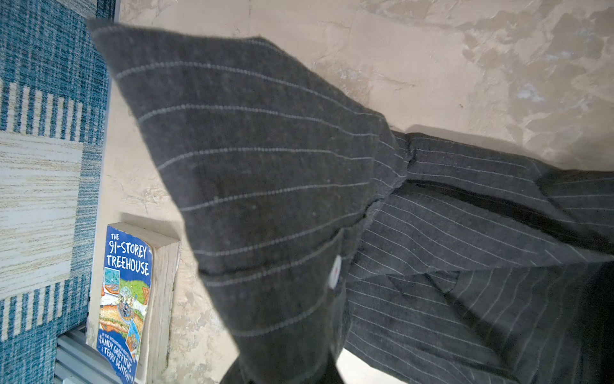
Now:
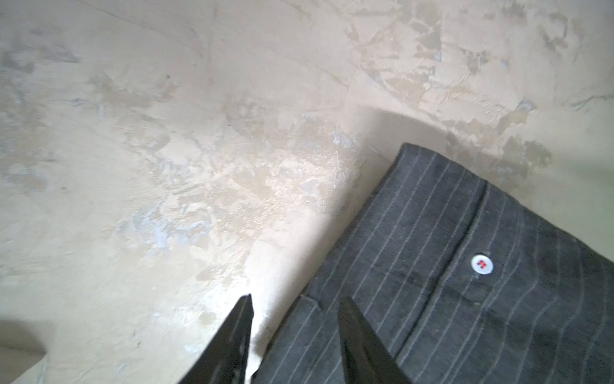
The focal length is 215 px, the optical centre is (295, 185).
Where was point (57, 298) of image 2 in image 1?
hidden
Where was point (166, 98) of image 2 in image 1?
hidden
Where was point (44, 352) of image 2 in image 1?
[179, 239]
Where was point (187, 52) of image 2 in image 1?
hidden
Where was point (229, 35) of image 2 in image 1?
[259, 23]
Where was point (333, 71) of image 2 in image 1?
[336, 20]
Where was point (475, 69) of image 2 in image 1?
out of view
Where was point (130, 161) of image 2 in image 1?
hidden
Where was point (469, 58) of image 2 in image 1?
out of view
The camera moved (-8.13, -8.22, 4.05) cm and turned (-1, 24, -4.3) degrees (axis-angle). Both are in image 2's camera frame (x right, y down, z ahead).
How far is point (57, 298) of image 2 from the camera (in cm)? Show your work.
Match in image 1: hidden, so can't triangulate
Depth ≈ 18.7 cm
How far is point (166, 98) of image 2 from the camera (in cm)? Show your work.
Match in image 1: hidden, so can't triangulate
Depth ≈ 19.4 cm
